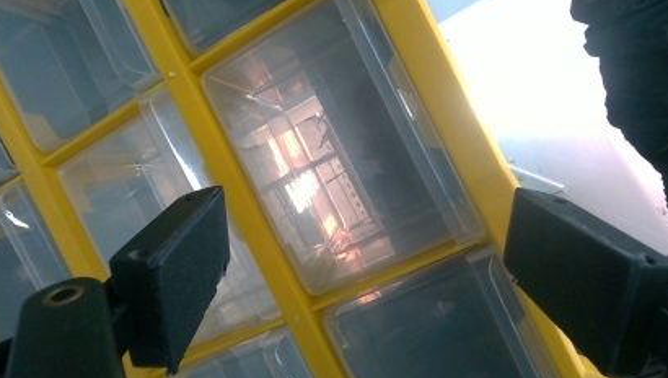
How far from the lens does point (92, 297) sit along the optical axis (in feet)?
0.196

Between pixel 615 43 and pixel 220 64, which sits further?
pixel 615 43

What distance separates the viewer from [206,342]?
0.180 metres

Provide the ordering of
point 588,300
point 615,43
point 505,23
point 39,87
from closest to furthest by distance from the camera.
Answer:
point 588,300
point 39,87
point 615,43
point 505,23

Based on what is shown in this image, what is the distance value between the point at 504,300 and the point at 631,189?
1.980 m

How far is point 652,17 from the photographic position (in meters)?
1.144

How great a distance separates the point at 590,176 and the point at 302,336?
192.7cm

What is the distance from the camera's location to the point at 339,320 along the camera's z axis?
0.523 ft

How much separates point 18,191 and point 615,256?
241 mm

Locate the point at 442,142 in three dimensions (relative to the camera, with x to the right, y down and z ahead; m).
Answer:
(0.041, -0.018, 0.136)

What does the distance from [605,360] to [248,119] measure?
0.144 meters

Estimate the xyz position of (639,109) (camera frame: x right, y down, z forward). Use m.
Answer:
(1.096, -0.284, 1.263)

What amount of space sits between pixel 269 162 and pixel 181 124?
43 millimetres

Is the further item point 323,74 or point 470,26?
point 470,26

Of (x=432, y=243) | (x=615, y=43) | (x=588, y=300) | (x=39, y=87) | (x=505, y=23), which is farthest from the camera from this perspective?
(x=505, y=23)

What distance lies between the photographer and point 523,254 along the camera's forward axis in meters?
0.088

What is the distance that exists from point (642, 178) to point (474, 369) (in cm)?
196.0

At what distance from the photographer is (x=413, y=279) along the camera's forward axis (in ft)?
0.495

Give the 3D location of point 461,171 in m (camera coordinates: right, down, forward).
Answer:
(0.049, -0.007, 0.136)

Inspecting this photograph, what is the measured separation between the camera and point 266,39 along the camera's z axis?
0.153 m

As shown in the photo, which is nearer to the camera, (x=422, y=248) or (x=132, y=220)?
(x=422, y=248)

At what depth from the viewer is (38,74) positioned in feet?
0.577

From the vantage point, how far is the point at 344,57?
0.148m
